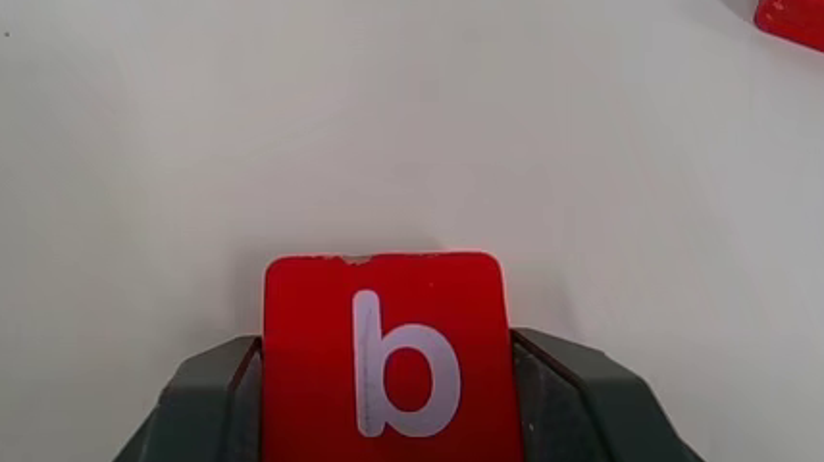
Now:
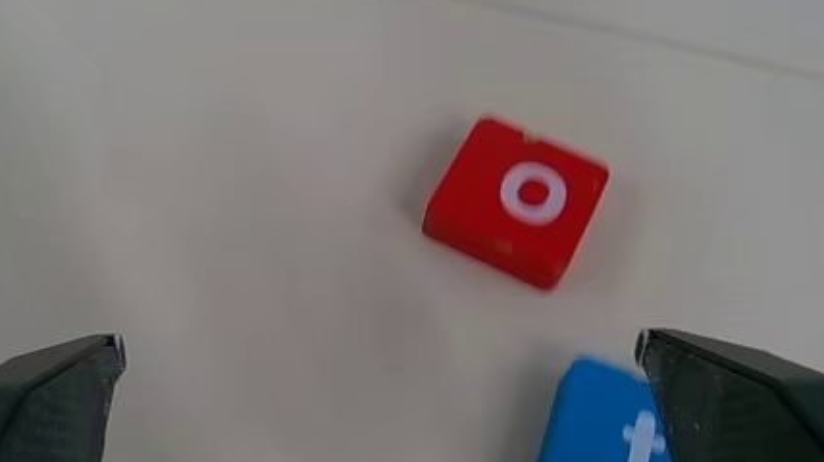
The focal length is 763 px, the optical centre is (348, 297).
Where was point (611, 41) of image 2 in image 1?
out of view
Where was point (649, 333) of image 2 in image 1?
on the gripper
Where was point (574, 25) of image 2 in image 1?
out of view
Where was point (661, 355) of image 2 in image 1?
on the gripper
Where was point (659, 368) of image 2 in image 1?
on the gripper
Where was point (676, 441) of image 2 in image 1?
on the gripper
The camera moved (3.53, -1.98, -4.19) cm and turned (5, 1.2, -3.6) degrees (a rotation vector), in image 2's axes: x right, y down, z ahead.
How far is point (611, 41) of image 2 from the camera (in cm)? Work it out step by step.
Match in image 1: out of view, so can't triangulate
Depth ≈ 20.7 cm
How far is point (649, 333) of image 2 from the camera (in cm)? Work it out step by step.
Match in image 1: it moves with the camera, so can't triangulate
Depth ≈ 10.5 cm
